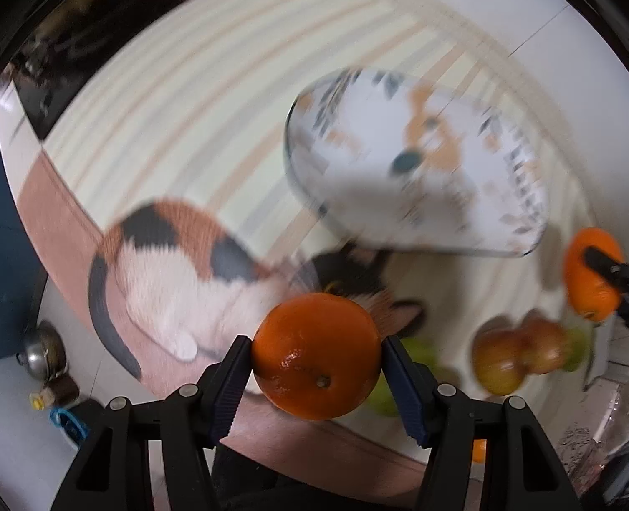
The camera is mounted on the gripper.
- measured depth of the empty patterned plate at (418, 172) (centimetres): 20
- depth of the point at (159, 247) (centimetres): 18
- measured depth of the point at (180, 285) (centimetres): 18
